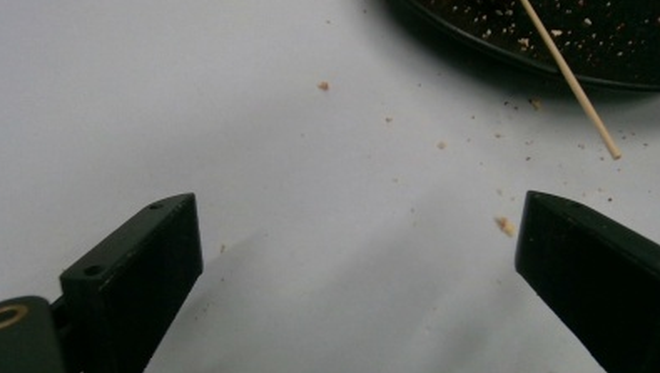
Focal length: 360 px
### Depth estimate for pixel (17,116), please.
~13.5 cm

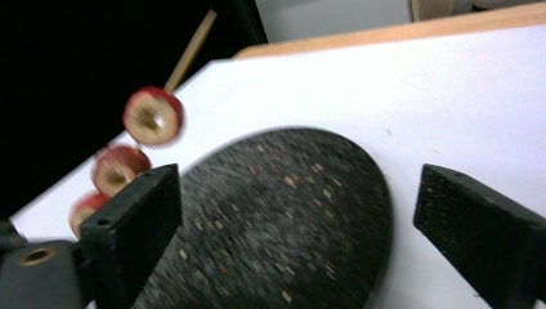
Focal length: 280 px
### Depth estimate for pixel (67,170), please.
~107.4 cm

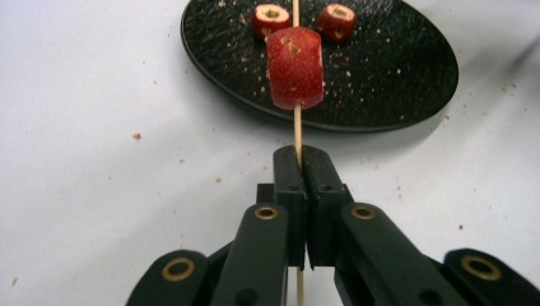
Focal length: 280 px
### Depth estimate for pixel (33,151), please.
~14.9 cm

